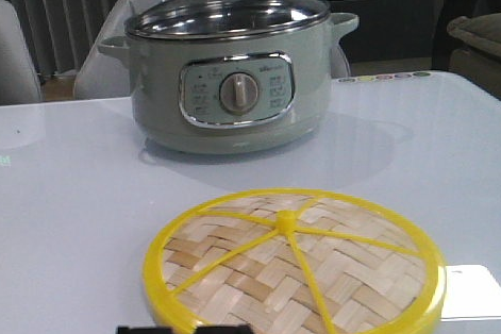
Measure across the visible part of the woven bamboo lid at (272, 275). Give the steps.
Real span ≈ 21.1 cm
Edges: (150, 247), (439, 315)
Span in the image = √((439 - 150)² + (315 - 247)²) = 297 px
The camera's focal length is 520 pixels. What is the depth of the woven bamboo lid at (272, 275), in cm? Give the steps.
Distance from the camera = focal length · real span / span in the image = 520 · 21.1 / 297 = 36.9 cm
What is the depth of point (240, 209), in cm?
44.2
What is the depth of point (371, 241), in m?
0.383
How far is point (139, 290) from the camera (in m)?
0.409
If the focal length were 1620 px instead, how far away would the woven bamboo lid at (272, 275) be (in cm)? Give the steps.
Distance from the camera = focal length · real span / span in the image = 1620 · 21.1 / 297 = 115.1 cm
